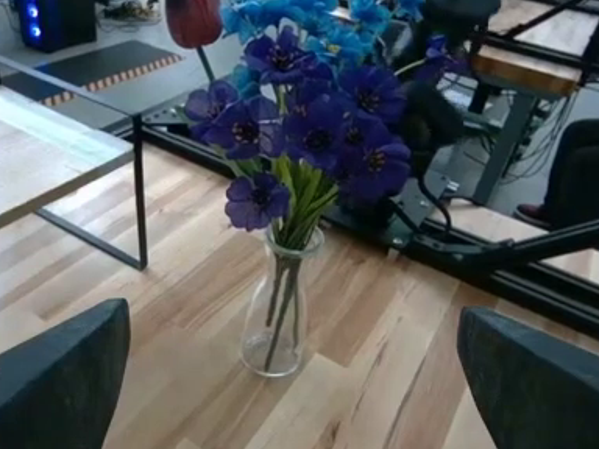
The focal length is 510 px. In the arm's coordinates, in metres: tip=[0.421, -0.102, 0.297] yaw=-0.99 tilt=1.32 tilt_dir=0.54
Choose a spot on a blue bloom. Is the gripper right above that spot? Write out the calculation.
Blue bloom: at (256, 206)
Where the gripper would land: below the picture
Offset right in the picture ≈ 0.000 m
Offset up in the picture ≈ 0.159 m
Picture right, in the arm's axes = (cos(yaw), sin(yaw)) = (cos(-0.99), sin(-0.99)) = (0.549, -0.836)
Picture up, in the arm's axes = (-sin(yaw), cos(yaw)) = (0.836, 0.549)
Move = offset right × picture right + offset up × picture up = 0.000 × (0.549, -0.836) + 0.159 × (0.836, 0.549) = (0.133, 0.087) m
New position = tip + move = (0.421, -0.102) + (0.133, 0.087) = (0.554, -0.015) m
Length of the move = √(0.133² + 0.087²) = 0.159 m
Lined up (within 0.02 m)? 0.159 ≥ 0.02, so no
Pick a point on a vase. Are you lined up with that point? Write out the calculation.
Vase: at (273, 337)
Where the gripper would land: below the picture
Offset right in the picture ≈ 0.043 m
Offset up in the picture ≈ 0.242 m
Picture right, in the arm's axes = (cos(yaw), sin(yaw)) = (cos(-0.99), sin(-0.99)) = (0.549, -0.836)
Picture up, in the arm's axes = (-sin(yaw), cos(yaw)) = (0.836, 0.549)
Move = offset right × picture right + offset up × picture up = 0.043 × (0.549, -0.836) + 0.242 × (0.836, 0.549) = (0.226, 0.097) m
New position = tip + move = (0.421, -0.102) + (0.226, 0.097) = (0.647, -0.005) m
Length of the move = √(0.226² + 0.097²) = 0.246 m
Lined up (within 0.02 m)? 0.246 ≥ 0.02, so no
